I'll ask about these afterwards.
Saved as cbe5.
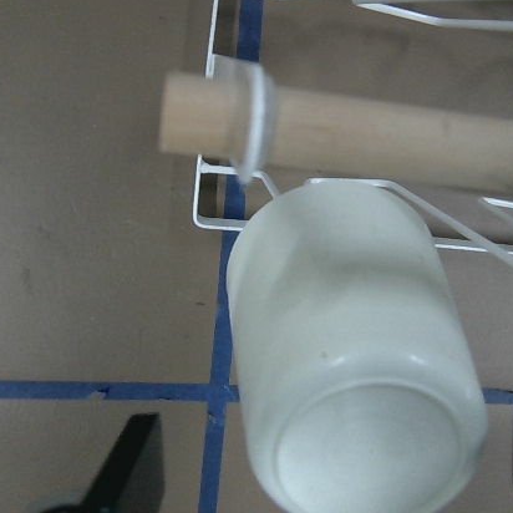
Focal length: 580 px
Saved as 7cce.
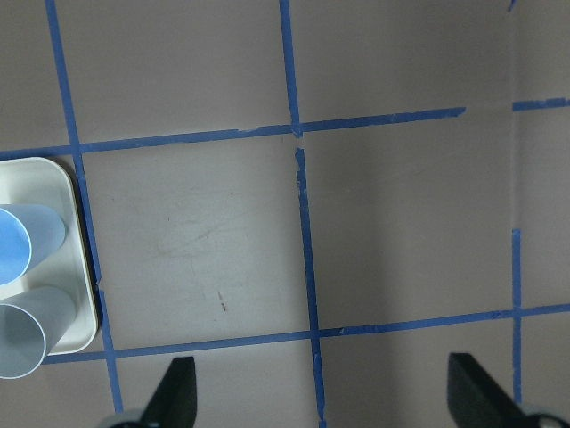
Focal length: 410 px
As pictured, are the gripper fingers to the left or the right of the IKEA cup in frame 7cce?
right
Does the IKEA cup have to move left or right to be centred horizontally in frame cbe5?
left
